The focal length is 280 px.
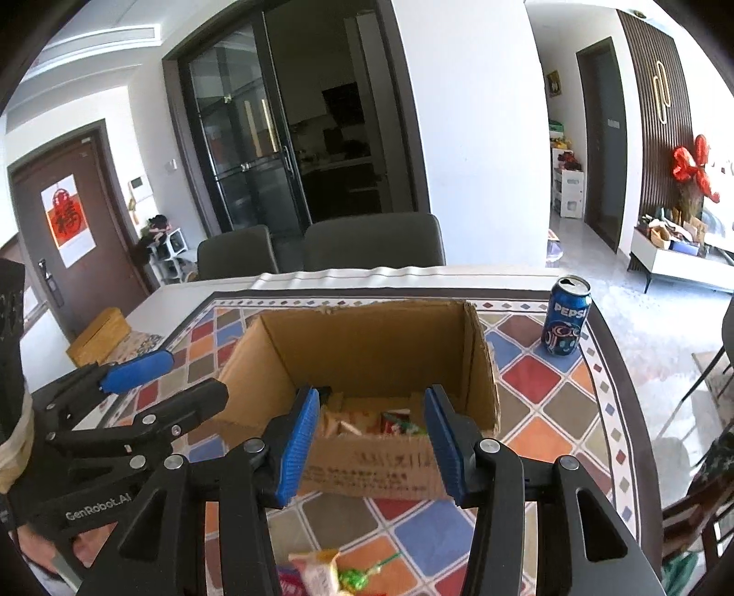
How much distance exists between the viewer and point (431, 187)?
120.0cm

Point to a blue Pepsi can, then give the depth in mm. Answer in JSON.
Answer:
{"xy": [565, 317], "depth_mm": 311}

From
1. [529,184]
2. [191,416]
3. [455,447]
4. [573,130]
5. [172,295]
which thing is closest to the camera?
[455,447]

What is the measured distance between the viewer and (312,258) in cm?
74.0

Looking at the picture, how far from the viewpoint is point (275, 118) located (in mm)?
1229

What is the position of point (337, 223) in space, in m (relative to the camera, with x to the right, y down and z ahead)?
(-0.087, -0.240, 0.703)

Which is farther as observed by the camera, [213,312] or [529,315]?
[213,312]

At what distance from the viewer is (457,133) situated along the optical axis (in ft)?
3.302

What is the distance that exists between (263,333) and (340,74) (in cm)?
352.5

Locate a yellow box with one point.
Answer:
(99, 335)

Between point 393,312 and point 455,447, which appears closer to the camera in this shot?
point 455,447

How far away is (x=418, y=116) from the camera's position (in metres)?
1.002

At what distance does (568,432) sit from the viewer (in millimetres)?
258

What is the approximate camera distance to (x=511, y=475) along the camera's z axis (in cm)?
6.1

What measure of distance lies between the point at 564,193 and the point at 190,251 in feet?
12.545

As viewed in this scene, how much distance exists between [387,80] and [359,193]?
2.175 meters

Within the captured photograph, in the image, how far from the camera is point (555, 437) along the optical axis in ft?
0.848

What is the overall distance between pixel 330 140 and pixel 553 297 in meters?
3.542

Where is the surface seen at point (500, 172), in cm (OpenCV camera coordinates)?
(58.6, -64.9, 106.2)
